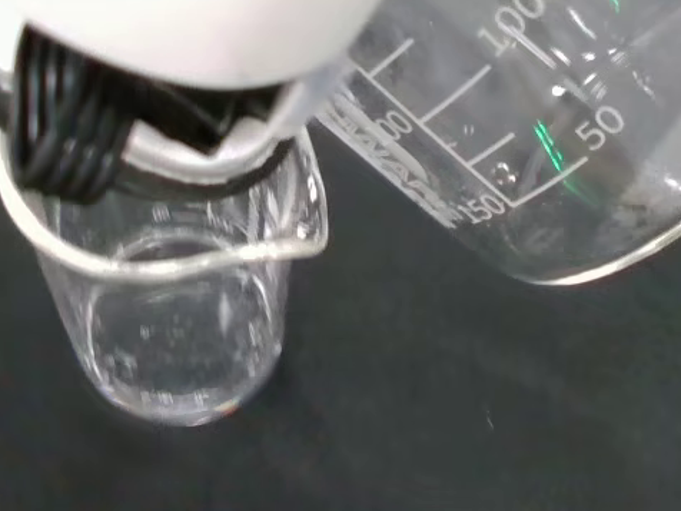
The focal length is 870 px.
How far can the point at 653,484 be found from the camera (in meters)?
0.274

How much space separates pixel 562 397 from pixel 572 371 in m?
0.011

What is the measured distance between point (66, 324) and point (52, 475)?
0.151 ft

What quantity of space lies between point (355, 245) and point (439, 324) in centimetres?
4.0

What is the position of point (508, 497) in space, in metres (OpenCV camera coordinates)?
(0.051, 0.074, 0.265)

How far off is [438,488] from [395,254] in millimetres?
82

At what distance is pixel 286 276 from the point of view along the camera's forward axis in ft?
0.949

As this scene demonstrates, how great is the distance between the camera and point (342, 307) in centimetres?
29.0

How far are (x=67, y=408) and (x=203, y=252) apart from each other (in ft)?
0.212

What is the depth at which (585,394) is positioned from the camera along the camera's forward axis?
28.6 cm

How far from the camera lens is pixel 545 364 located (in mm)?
290

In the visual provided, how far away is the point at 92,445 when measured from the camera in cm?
25.6

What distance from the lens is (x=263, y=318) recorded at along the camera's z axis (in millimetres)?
280

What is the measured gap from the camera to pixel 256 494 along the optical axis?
0.838ft

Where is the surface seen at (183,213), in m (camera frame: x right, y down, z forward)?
(-0.052, -0.014, 0.290)

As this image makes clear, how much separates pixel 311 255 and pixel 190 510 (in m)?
0.091

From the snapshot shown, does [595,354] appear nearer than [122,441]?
No

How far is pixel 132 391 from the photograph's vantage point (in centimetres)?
26.4

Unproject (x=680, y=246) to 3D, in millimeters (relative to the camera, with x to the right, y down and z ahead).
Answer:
(124, -3, 323)
